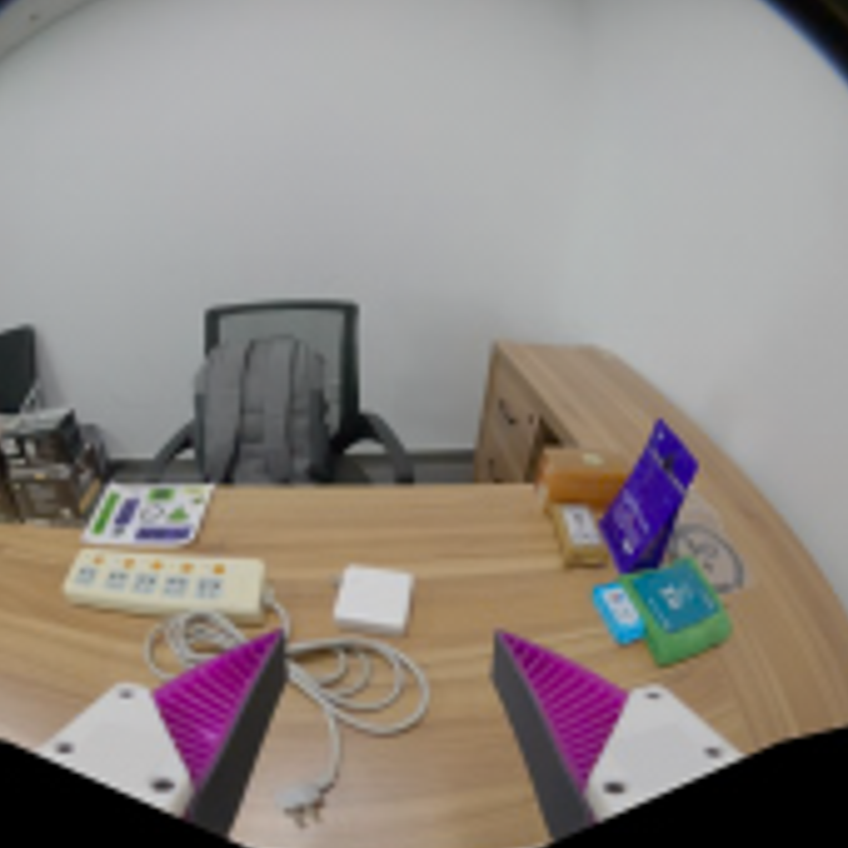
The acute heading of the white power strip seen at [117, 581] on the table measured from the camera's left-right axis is 8°.
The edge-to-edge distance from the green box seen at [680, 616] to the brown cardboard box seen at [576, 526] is 5.3 centimeters.
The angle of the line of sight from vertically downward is 61°.
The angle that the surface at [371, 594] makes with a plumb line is 89°.
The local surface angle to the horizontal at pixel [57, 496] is 87°.
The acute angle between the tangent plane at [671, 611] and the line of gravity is 88°.
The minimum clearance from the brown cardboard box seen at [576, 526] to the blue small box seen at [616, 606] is 4.9 centimeters.
